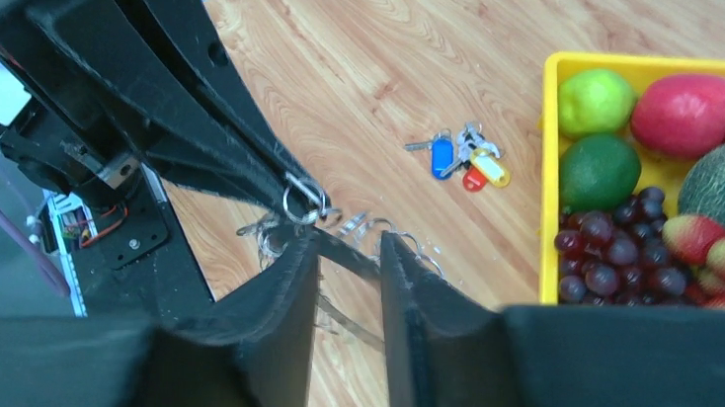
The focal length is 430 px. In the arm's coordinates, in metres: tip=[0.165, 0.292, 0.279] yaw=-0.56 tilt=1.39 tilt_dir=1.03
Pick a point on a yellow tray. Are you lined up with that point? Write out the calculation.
Yellow tray: pixel (642, 70)
Going straight down, the gripper lands at: (381, 353)
Error right in the picture ≈ 0.268 m
Error up in the picture ≈ 0.246 m
Picture right, in the arm's axes = (cos(yaw), sin(yaw)) = (cos(-0.56), sin(-0.56)) = (0.847, -0.531)
Picture up, in the arm's axes = (-sin(yaw), cos(yaw)) = (0.531, 0.847)
Move = error right × picture right + error up × picture up = 0.268 × (0.847, -0.531) + 0.246 × (0.531, 0.847) = (0.358, 0.066) m
Goal = tip + move = (0.165, 0.292) + (0.358, 0.066) = (0.523, 0.358) m
Length of the move = √(0.358² + 0.066²) = 0.364 m
Lined up (within 0.02 m)? 0.364 ≥ 0.02, so no
